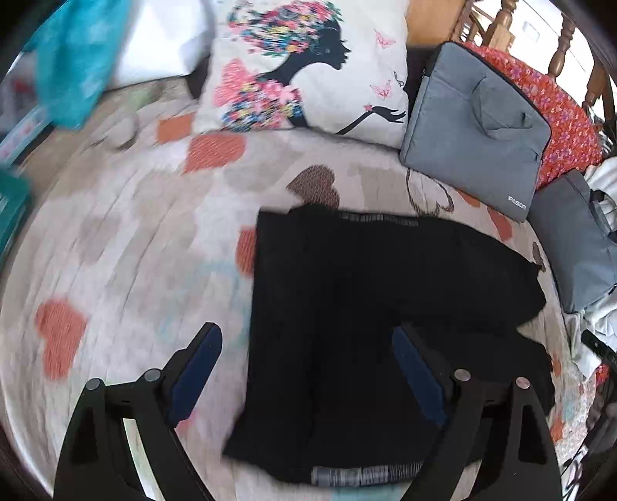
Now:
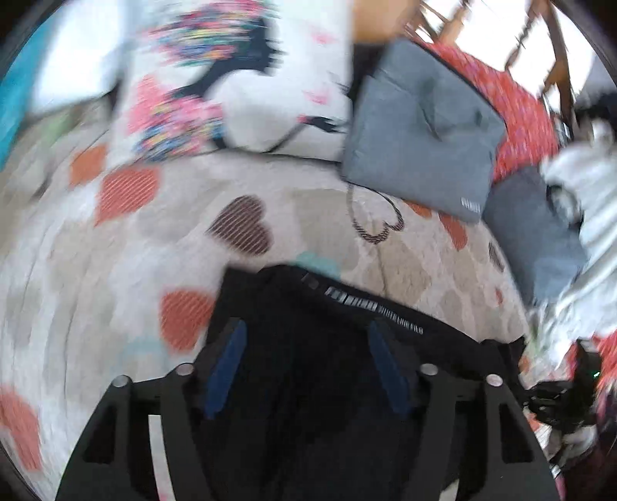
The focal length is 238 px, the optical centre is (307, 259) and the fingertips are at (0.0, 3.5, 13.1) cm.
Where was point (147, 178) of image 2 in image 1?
[233, 142]
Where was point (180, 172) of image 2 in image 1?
[262, 141]
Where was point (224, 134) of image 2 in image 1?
[301, 114]
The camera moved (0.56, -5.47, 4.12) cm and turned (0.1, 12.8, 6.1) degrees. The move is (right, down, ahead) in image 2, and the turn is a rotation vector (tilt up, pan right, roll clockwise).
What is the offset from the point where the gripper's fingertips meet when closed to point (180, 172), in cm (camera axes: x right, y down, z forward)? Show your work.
In image 1: (262, 141)
Lens distortion: significant, but it mostly cancels in the depth
Corrected for the turn = (262, 141) rotated by (-0.1, -12.8, -6.1) degrees = (190, 141)
Disparity in y = 141 - 172 = -31 px
Pixels from centre = 141 - 259 = -118 px
Depth = (focal length · move down - pixels from centre · move ahead) / disparity = (238 · (-5.47) - (-118) · 4.12) / (-31) = (-1301.86 - (-486.16)) / (-31) = -815.7 / (-31) = 26.3 cm
Right of the camera ≈ -16.4 cm
Down from the camera ≈ -11.3 cm
Offset = (right, down, depth) - fingertips = (-16.4, -11.3, 26.3) - (0.0, 3.5, 13.1) = (-16.4, -14.8, 13.2) cm
Between the fingers? no
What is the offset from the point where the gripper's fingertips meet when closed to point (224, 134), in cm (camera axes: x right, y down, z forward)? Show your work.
In image 1: (301, 114)
Lens distortion: too large to triangulate
Depth by eye ≈ 27.1 cm
Right of the camera ≈ -11.0 cm
Down from the camera ≈ -16.6 cm
Offset = (right, down, depth) - fingertips = (-11.0, -16.6, 27.1) - (0.0, 3.5, 13.1) = (-11.0, -20.1, 14.0) cm
Between the fingers? no
